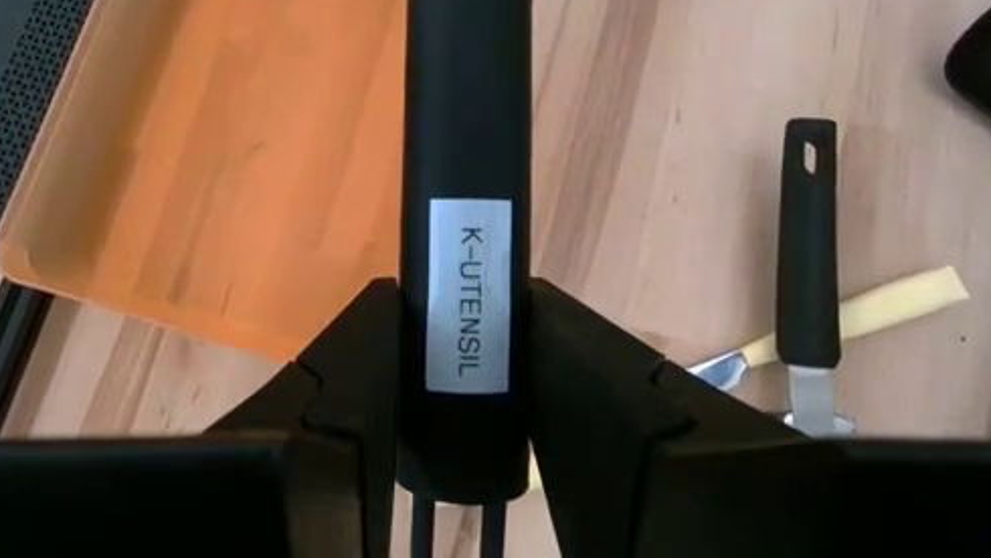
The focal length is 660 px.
Q: To push the black handle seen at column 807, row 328 off the nearer of the photo's left and right edges, which side of it do I poke, right or left?
A: left
Q: Is the black handle closer to the image's left edge than to its right edge?
A: no
